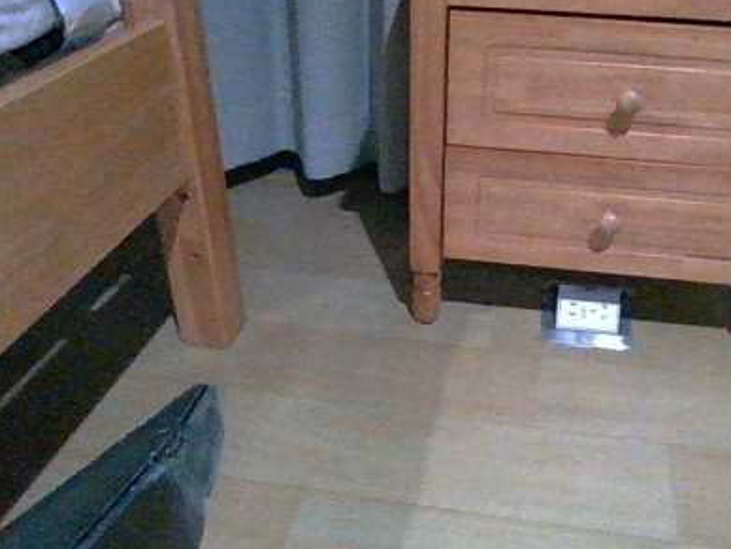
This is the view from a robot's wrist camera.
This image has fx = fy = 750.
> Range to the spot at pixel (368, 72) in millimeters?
1099 mm
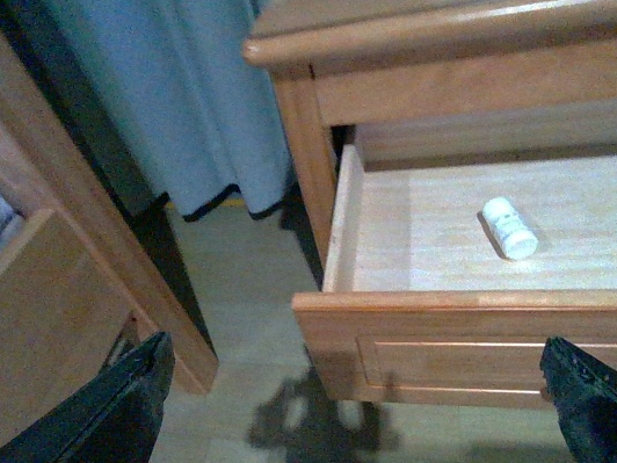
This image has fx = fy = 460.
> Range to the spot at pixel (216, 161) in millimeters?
926 mm
